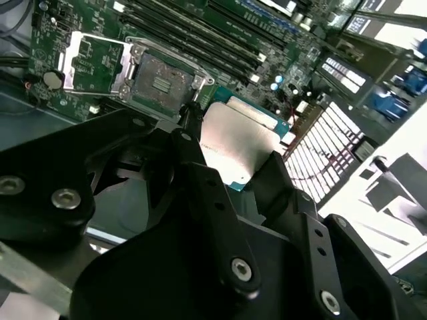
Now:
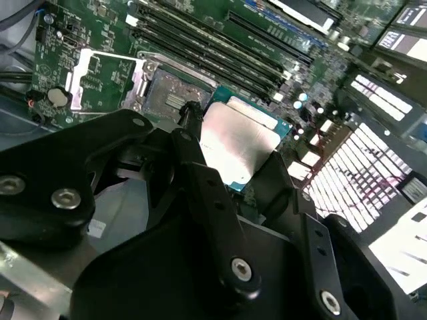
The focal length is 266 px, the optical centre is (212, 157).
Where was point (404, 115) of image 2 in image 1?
[359, 87]
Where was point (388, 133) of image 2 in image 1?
[351, 107]
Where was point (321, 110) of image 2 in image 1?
[296, 91]
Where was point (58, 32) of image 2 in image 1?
[52, 18]
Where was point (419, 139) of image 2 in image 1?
[371, 108]
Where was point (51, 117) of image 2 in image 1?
[47, 100]
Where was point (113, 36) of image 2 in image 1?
[102, 22]
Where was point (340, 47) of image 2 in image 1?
[305, 29]
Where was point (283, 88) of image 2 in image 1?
[259, 70]
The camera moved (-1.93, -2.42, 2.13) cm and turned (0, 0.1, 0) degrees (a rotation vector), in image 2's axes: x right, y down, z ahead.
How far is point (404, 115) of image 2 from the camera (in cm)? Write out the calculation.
In image 1: (359, 87)
Lens distortion: small
Corrected for the turn = (359, 87) rotated by (0, -0.1, 0) degrees = (358, 87)
Parallax in x = 358 − 404 = -46 px
Pixels from centre = 358 − 212 = 146 px
Depth = (focal length × move right − pixels from centre × move ahead) / parallax = (266 × (-1.93) − 146 × 2.13) / (-46) = (-513.38 − 310.98) / (-46) = -824.36 / (-46) = 17.9 cm
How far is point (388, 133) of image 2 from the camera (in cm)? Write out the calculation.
In image 1: (351, 107)
Lens distortion: small
Corrected for the turn = (351, 107) rotated by (0, -0.1, 0) degrees = (350, 107)
Parallax in x = 350 − 388 = -38 px
Pixels from centre = 350 − 212 = 138 px
Depth = (focal length × move right − pixels from centre × move ahead) / parallax = (266 × (-1.93) − 138 × 2.13) / (-38) = (-513.38 − 293.94) / (-38) = -807.32 / (-38) = 21.2 cm
